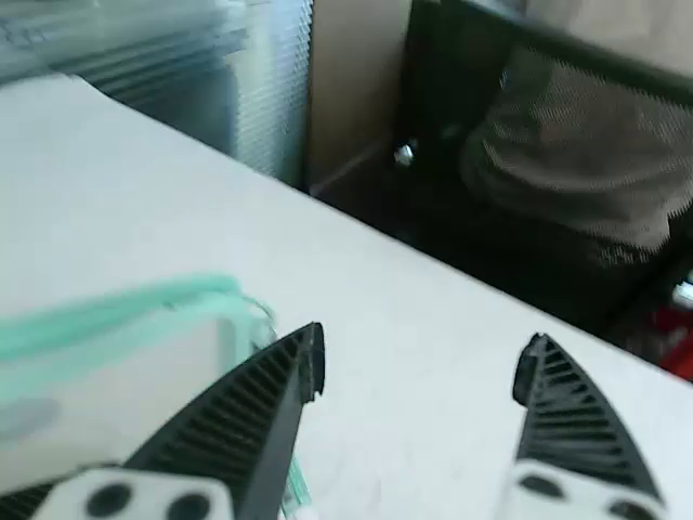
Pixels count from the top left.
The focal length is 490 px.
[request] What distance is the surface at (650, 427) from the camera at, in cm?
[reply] The distance between the lens and the surface at (650, 427) is 42.5 centimetres.
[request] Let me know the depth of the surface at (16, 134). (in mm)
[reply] The surface at (16, 134) sits 574 millimetres from the camera.
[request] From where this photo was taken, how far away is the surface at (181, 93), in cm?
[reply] The distance between the lens and the surface at (181, 93) is 91.8 centimetres.
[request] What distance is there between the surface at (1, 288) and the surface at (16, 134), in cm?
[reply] The estimated distance from the surface at (16, 134) to the surface at (1, 288) is 25.3 centimetres.
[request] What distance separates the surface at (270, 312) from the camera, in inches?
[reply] The camera sees the surface at (270, 312) at a depth of 17.6 inches.
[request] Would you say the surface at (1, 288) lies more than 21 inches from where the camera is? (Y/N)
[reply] N.
